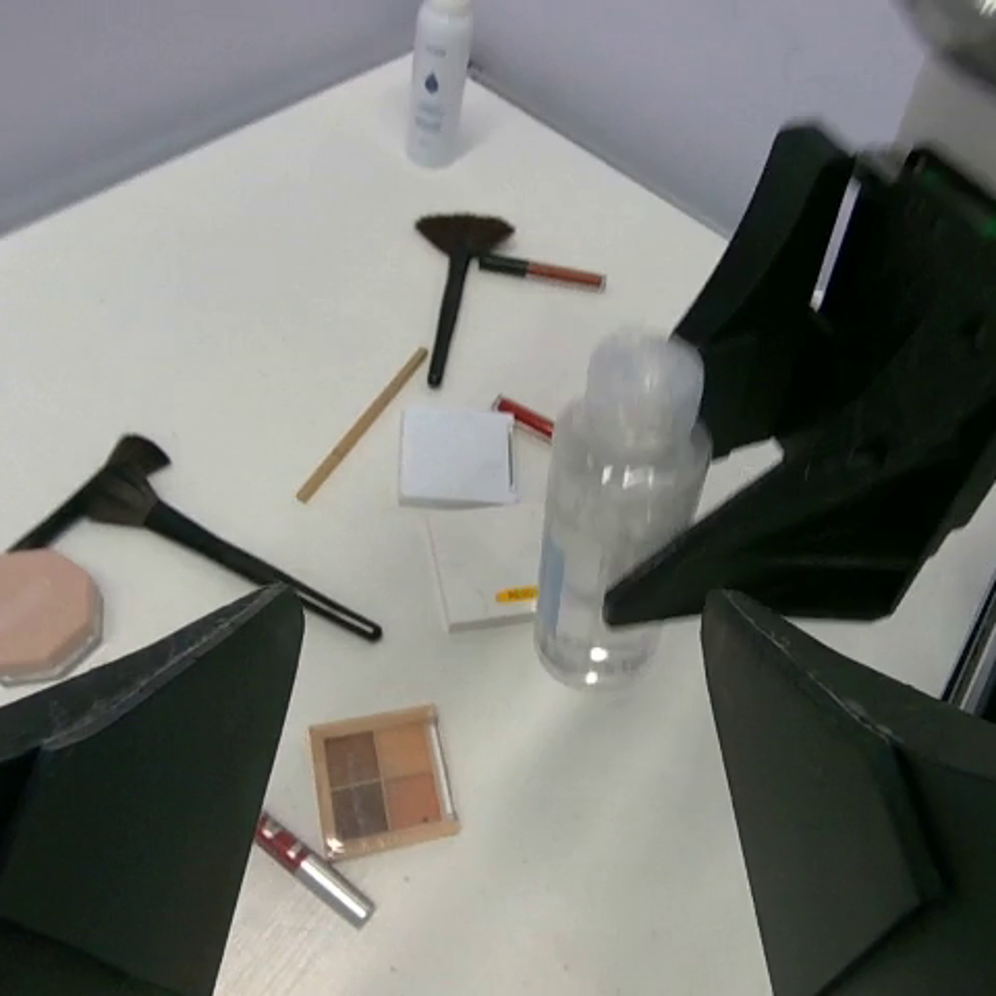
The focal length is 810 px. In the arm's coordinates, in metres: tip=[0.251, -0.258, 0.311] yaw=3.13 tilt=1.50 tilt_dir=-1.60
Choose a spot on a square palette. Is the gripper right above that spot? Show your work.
Square palette: at (380, 779)
Where the gripper would land: (397, 895)
Gap right in the picture: about -0.015 m
Gap up in the picture: about 0.054 m
Picture right, in the arm's axes = (cos(yaw), sin(yaw)) = (cos(3.13), sin(3.13)) = (-1.000, 0.012)
Picture up, in the arm's axes = (-sin(yaw), cos(yaw)) = (-0.012, -1.000)
Move = gap right * picture right + gap up * picture up = -0.015 * (-1.000, 0.012) + 0.054 * (-0.012, -1.000) = (0.014, -0.054) m
Target = tip + move = (0.251, -0.258) + (0.014, -0.054) = (0.265, -0.312) m
Distance to move = sqrt(0.014^2 + (-0.054)^2) = 0.056 m
Lined up (within 0.02 m)? 0.056 >= 0.02, so no
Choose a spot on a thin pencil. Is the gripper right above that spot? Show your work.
Thin pencil: at (364, 422)
Where the gripper would land: (397, 895)
Gap right in the picture: about -0.050 m
Gap up in the picture: about 0.287 m
Picture right, in the arm's axes = (cos(yaw), sin(yaw)) = (cos(3.13), sin(3.13)) = (-1.000, 0.012)
Picture up, in the arm's axes = (-sin(yaw), cos(yaw)) = (-0.012, -1.000)
Move = gap right * picture right + gap up * picture up = -0.050 * (-1.000, 0.012) + 0.287 * (-0.012, -1.000) = (0.047, -0.288) m
Target = tip + move = (0.251, -0.258) + (0.047, -0.288) = (0.298, -0.546) m
Distance to move = sqrt(0.047^2 + (-0.288)^2) = 0.292 m
Lined up (within 0.02 m)? 0.292 >= 0.02, so no
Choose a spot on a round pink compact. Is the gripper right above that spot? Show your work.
Round pink compact: at (21, 613)
Where the gripper would land: (397, 895)
Gap right in the picture: about -0.201 m
Gap up in the picture: about 0.118 m
Picture right, in the arm's axes = (cos(yaw), sin(yaw)) = (cos(3.13), sin(3.13)) = (-1.000, 0.012)
Picture up, in the arm's axes = (-sin(yaw), cos(yaw)) = (-0.012, -1.000)
Move = gap right * picture right + gap up * picture up = -0.201 * (-1.000, 0.012) + 0.118 * (-0.012, -1.000) = (0.200, -0.120) m
Target = tip + move = (0.251, -0.258) + (0.200, -0.120) = (0.451, -0.378) m
Distance to move = sqrt(0.200^2 + (-0.120)^2) = 0.233 m
Lined up (within 0.02 m)? 0.233 >= 0.02, so no
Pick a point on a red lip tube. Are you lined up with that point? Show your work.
Red lip tube: at (312, 868)
Where the gripper would land: (397, 895)
Gap right in the picture: about -0.042 m
Gap up in the picture: about 0.010 m
Picture right, in the arm's axes = (cos(yaw), sin(yaw)) = (cos(3.13), sin(3.13)) = (-1.000, 0.012)
Picture up, in the arm's axes = (-sin(yaw), cos(yaw)) = (-0.012, -1.000)
Move = gap right * picture right + gap up * picture up = -0.042 * (-1.000, 0.012) + 0.010 * (-0.012, -1.000) = (0.042, -0.011) m
Target = tip + move = (0.251, -0.258) + (0.042, -0.011) = (0.293, -0.269) m
Distance to move = sqrt(0.042^2 + (-0.011)^2) = 0.043 m
Lined up (within 0.02 m)? 0.043 >= 0.02, so no
